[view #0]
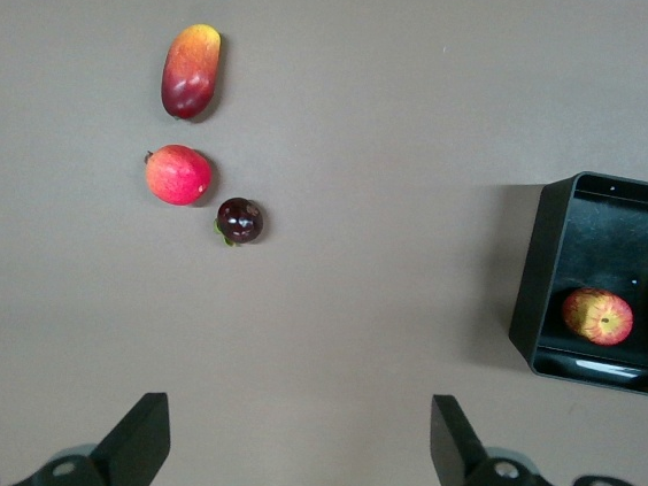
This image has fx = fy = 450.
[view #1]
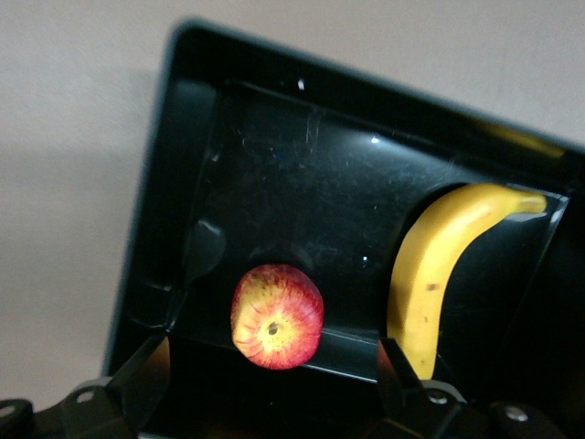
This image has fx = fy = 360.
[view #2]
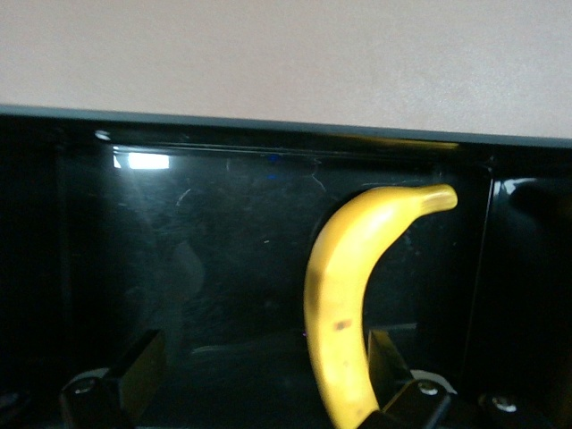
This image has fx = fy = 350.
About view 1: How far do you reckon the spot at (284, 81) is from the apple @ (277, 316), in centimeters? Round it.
16 cm.

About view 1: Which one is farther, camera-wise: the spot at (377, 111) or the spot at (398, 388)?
The spot at (377, 111).

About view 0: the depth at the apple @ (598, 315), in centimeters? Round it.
54 cm.

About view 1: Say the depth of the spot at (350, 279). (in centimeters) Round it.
31 cm.

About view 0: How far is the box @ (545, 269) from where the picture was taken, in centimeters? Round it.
53 cm.

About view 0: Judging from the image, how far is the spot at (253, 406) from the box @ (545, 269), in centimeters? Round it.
44 cm.

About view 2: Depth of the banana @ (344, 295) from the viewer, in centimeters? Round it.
21 cm.

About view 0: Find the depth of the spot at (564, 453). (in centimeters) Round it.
63 cm.

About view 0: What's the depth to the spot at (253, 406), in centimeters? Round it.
64 cm.

